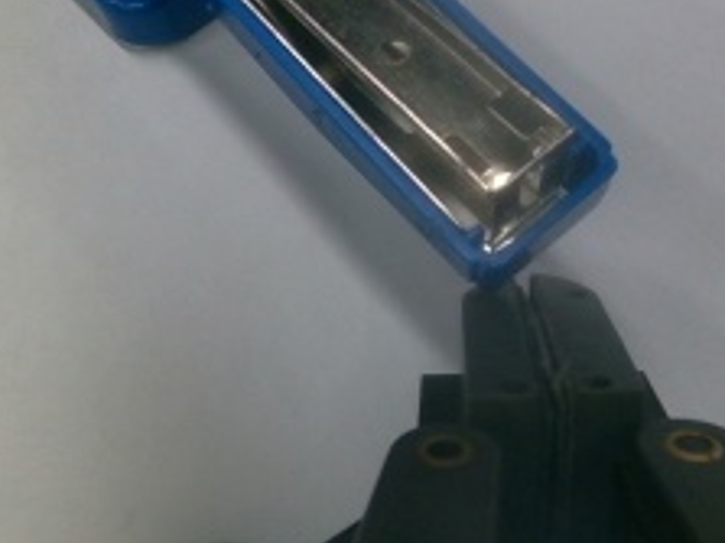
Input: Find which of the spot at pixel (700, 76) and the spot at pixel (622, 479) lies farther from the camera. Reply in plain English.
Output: The more distant is the spot at pixel (700, 76).
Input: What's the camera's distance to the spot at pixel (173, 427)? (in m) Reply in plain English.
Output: 0.119 m or so.
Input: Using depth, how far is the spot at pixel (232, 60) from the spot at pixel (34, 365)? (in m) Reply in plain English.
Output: Close to 0.065 m.
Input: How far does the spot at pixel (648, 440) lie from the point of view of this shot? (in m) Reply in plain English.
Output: It's 0.067 m away.
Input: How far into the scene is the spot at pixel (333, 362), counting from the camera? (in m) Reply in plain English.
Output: Estimated at 0.119 m.
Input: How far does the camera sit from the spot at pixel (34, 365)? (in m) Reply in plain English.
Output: It's roughly 0.125 m from the lens.
